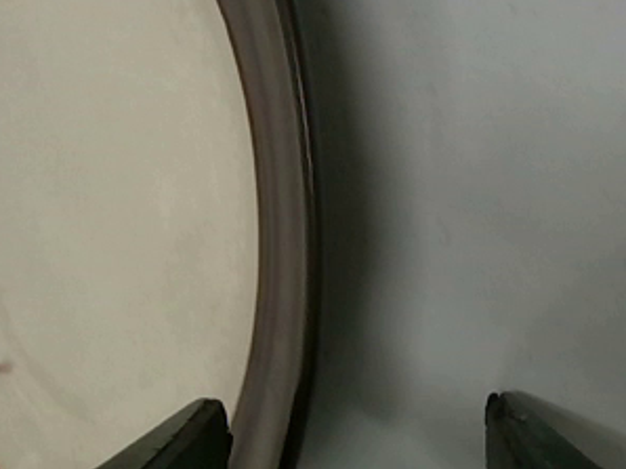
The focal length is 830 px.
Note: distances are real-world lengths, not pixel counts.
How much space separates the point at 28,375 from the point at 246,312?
11.4 centimetres

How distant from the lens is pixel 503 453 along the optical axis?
0.389ft

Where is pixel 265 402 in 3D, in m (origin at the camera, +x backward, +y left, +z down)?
(-0.155, 0.009, 0.032)

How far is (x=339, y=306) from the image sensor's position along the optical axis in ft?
0.567

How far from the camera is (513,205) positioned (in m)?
0.141

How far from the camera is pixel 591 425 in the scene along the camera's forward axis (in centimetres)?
13.4

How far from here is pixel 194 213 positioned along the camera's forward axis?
0.204 meters

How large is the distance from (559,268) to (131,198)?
0.124 m

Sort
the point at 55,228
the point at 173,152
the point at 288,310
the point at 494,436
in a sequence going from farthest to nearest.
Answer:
the point at 55,228, the point at 173,152, the point at 288,310, the point at 494,436

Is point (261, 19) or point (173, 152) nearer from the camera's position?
point (261, 19)

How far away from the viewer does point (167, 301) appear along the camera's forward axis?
0.707 feet

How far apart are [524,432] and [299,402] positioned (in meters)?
0.050

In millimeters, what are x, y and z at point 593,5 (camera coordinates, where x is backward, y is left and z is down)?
(-129, -44, -35)

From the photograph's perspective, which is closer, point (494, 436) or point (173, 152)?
point (494, 436)

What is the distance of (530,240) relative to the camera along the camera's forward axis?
14.0 centimetres

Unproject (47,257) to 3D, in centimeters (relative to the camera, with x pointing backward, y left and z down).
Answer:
(-25.7, 7.9, 0.7)

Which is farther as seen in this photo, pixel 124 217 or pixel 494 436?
pixel 124 217

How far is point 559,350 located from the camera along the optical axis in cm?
13.7

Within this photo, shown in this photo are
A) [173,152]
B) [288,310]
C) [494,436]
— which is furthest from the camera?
[173,152]

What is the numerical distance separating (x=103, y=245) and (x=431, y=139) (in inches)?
4.55

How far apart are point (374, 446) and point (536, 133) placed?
0.073 meters

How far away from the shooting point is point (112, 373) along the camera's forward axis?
0.781 feet

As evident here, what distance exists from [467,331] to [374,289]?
0.023 m
